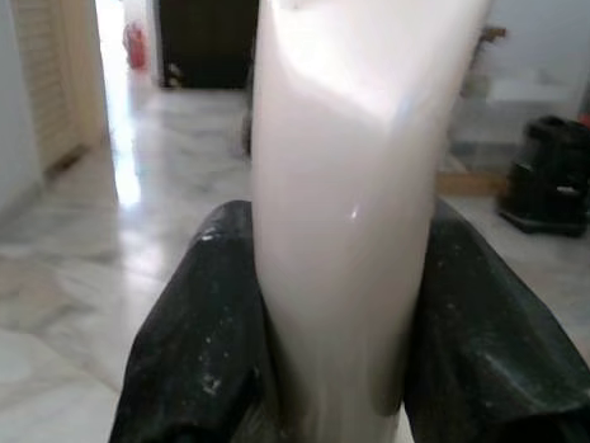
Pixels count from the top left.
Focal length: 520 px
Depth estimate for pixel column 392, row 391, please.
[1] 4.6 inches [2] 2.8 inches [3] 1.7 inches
2
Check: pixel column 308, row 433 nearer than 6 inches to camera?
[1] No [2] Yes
2
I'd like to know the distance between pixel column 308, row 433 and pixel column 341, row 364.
0.5 inches.
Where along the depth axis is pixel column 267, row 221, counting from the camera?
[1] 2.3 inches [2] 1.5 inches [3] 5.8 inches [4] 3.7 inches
1
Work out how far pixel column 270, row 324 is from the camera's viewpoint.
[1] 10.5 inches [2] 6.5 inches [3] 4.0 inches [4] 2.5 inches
4
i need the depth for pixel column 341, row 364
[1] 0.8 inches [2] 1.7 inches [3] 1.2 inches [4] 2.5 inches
4
